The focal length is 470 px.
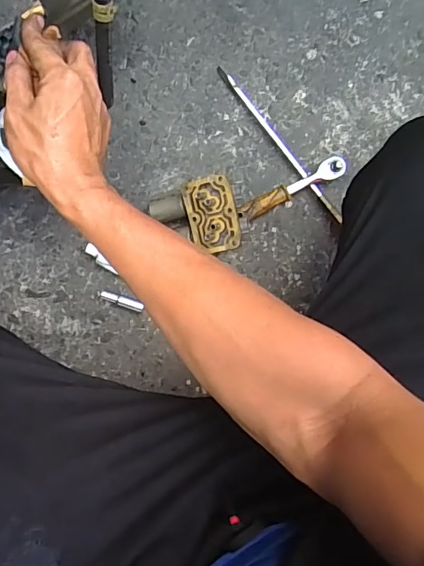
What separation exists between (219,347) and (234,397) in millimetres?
35

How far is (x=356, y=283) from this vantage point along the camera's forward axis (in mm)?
434

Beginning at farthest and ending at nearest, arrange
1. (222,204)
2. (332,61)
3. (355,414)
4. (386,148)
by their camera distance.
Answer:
(332,61) > (222,204) > (386,148) > (355,414)

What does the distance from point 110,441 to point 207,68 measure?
529 mm

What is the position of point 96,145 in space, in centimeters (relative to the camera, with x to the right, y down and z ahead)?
(-9.3, -11.1, 37.0)

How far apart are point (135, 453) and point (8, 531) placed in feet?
0.355

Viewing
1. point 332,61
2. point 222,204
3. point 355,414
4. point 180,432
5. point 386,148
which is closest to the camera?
point 355,414

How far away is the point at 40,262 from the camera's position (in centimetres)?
67.0

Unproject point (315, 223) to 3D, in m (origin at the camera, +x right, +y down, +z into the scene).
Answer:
(0.154, -0.090, 0.700)

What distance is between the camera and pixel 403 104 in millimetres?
697

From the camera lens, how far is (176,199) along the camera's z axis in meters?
0.634

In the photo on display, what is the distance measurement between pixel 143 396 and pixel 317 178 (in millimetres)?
403

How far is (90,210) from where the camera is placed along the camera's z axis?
0.344 metres

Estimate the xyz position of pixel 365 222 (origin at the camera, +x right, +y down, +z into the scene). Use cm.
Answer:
(14.9, -6.0, 45.9)

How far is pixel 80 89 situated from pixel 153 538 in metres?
0.356

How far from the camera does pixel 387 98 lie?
696 mm

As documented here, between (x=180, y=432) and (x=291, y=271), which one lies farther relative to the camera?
(x=291, y=271)

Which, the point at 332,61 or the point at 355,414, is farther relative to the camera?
the point at 332,61

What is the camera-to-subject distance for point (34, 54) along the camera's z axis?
35.6 cm

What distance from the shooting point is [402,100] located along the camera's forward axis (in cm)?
69.6

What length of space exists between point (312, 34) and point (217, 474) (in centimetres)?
61.3

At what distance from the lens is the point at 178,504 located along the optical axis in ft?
1.294

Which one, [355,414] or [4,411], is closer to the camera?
[355,414]
